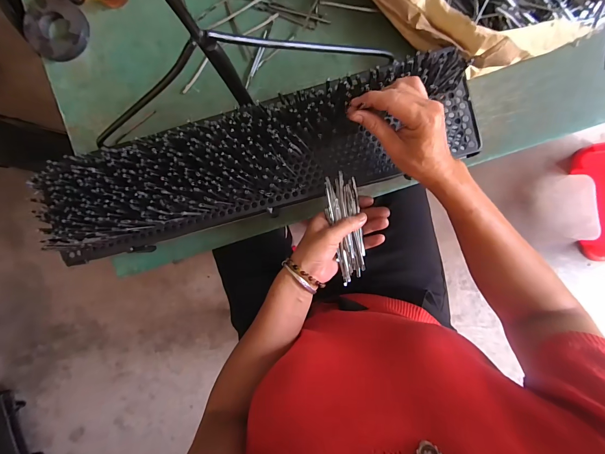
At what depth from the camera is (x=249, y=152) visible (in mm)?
373

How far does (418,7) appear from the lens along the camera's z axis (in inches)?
16.61

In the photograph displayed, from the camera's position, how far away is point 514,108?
0.475 meters

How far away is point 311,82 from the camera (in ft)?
1.597

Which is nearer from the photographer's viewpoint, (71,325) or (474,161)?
(474,161)

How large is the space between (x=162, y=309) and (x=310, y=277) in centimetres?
101.8

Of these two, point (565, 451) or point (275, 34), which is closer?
point (565, 451)

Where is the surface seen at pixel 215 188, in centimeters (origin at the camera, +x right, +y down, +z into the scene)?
(-10.9, -4.8, 37.8)

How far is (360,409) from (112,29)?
66.2cm

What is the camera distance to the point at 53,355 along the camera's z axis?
1.259 meters

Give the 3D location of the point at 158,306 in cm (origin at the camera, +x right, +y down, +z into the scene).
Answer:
(-56.2, 30.9, 118.3)

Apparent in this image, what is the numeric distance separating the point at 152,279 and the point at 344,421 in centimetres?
108.8

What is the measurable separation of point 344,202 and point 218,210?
176 millimetres

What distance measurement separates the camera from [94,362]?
1221 mm

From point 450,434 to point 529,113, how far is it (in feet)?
1.578

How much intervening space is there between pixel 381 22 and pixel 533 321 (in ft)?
1.575

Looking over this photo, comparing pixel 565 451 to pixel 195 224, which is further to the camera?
pixel 195 224

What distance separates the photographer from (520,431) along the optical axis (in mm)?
222

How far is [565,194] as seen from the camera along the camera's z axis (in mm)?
1047

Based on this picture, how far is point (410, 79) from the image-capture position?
0.330 m

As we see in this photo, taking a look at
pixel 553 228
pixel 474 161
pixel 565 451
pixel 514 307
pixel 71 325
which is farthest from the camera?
pixel 71 325

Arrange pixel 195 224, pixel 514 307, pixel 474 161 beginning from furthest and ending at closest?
1. pixel 474 161
2. pixel 195 224
3. pixel 514 307

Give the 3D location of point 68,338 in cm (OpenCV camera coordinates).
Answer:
(-95.0, 45.1, 122.6)
